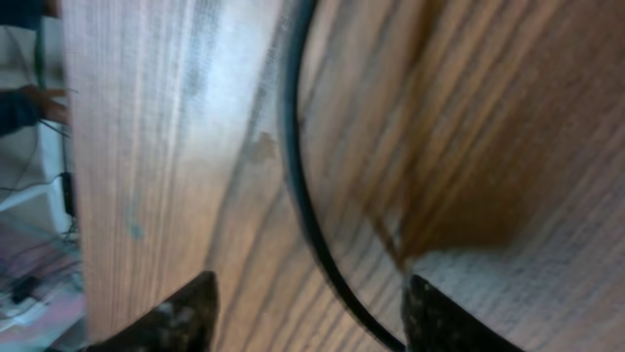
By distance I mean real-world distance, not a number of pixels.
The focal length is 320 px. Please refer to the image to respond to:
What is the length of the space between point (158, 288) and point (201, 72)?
0.348 ft

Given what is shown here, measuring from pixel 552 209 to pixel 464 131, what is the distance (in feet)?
0.11

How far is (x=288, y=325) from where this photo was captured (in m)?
0.13

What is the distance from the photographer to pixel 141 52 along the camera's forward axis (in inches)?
4.05

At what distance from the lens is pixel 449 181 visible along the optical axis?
9.1 centimetres

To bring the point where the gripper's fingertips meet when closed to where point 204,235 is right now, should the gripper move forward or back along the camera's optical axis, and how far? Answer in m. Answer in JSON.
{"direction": "forward", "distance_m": 0.032}

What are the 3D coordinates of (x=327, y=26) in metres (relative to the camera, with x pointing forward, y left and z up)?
(0.084, -0.004, 0.040)

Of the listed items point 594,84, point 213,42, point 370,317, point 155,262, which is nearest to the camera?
point 594,84

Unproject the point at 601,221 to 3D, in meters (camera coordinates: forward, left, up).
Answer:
(0.084, -0.077, -0.012)

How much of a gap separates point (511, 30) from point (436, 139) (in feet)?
0.10

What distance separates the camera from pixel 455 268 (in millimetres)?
101

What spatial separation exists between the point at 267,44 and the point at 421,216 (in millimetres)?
69

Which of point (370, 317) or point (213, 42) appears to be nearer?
point (213, 42)

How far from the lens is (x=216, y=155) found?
11.0cm

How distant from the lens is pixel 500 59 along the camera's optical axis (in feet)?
0.25

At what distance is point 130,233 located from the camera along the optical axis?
140 mm

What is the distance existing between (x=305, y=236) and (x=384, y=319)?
4.3cm

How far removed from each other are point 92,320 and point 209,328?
0.473 ft

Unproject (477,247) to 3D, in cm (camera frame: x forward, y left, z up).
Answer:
(9.6, -5.0, -2.2)

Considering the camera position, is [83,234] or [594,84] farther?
[83,234]

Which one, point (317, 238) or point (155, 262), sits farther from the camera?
point (155, 262)

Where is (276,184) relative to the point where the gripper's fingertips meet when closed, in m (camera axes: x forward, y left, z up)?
(0.013, 0.012, 0.031)

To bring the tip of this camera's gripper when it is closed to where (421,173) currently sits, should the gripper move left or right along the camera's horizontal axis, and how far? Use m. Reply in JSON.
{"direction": "right", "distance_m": 0.032}

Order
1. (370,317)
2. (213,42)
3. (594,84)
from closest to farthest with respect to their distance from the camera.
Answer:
1. (594,84)
2. (213,42)
3. (370,317)

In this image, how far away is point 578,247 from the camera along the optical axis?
88 mm

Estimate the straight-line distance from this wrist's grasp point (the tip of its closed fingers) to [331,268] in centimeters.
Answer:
2.0

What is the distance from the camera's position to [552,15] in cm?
7.0
